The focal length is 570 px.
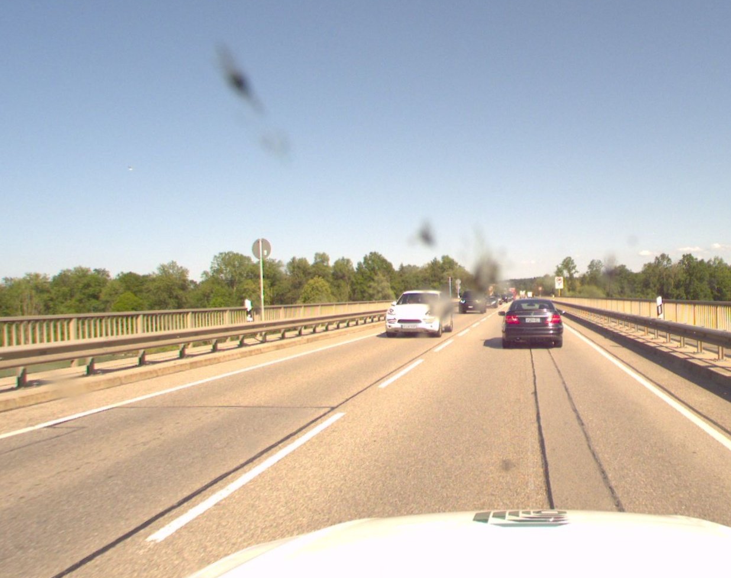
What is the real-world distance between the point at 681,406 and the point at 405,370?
19.0 ft

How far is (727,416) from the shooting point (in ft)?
19.4

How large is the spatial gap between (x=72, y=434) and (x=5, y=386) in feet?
12.2

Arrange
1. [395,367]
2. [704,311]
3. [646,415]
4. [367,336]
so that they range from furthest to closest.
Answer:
[367,336], [704,311], [395,367], [646,415]

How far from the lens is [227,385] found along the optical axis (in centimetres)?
1050

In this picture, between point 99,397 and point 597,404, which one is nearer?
point 597,404

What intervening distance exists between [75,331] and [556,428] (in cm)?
995

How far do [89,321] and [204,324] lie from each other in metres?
4.03

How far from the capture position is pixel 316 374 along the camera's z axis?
11.4 meters

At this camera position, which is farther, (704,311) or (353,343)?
(353,343)

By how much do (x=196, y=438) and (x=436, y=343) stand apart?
447 inches

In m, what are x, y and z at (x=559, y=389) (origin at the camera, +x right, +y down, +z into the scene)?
(2.95, 1.52, 8.32)

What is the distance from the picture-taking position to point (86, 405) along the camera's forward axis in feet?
29.8

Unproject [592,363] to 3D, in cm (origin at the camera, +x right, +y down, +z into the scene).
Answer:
(466, 153, 1103)

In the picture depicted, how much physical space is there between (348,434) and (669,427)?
3.48m

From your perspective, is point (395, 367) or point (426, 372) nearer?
point (426, 372)

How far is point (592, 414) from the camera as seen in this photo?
657 centimetres

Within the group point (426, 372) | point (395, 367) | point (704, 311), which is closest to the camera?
point (426, 372)

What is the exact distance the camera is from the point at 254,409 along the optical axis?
324 inches

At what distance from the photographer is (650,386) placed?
809cm

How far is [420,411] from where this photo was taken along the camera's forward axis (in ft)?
24.2

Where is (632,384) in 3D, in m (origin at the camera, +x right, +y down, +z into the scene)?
(4.24, 1.51, 8.42)

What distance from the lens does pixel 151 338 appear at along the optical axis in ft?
40.3
